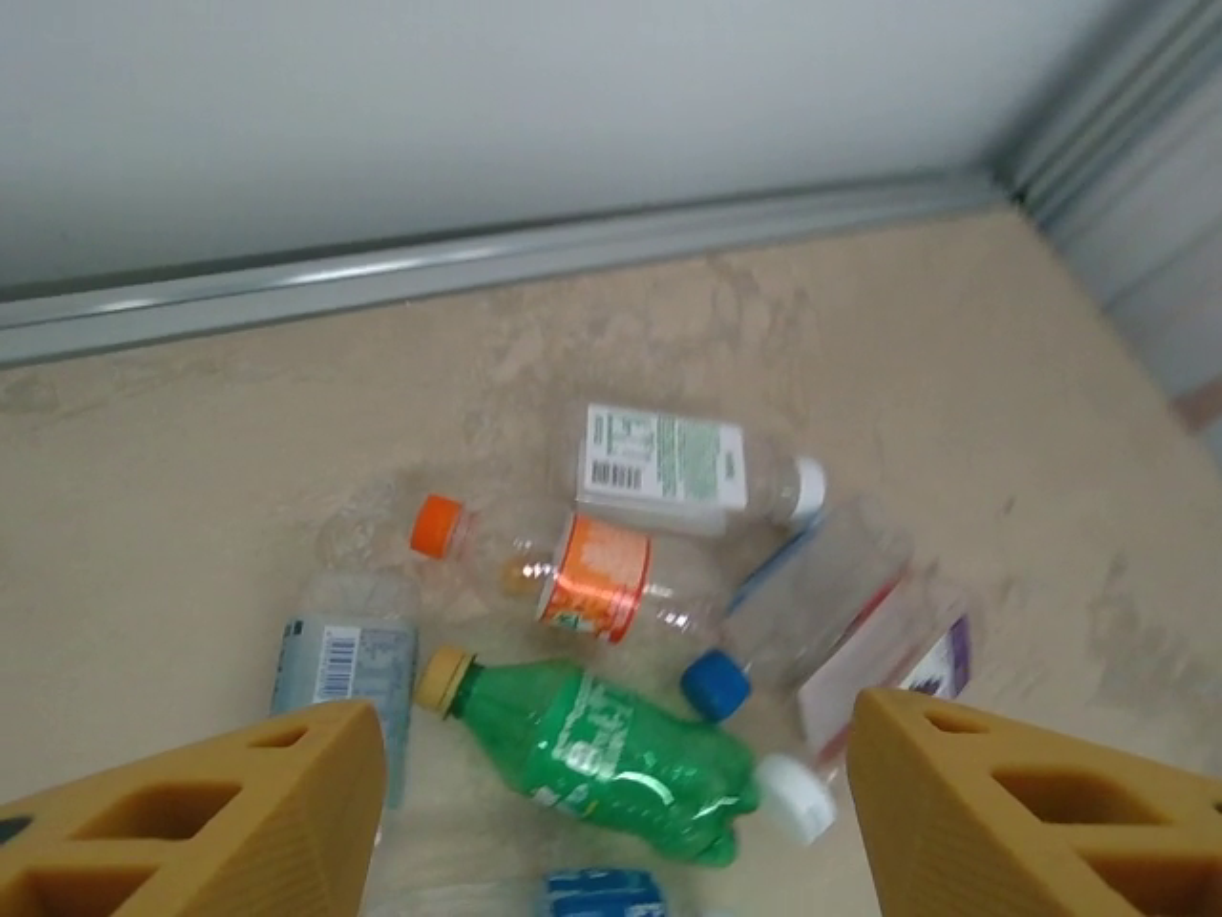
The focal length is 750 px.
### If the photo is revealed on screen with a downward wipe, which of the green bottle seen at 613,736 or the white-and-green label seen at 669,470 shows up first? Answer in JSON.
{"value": "the white-and-green label"}

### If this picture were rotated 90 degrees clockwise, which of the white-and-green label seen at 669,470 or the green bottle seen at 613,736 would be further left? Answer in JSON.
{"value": "the green bottle"}

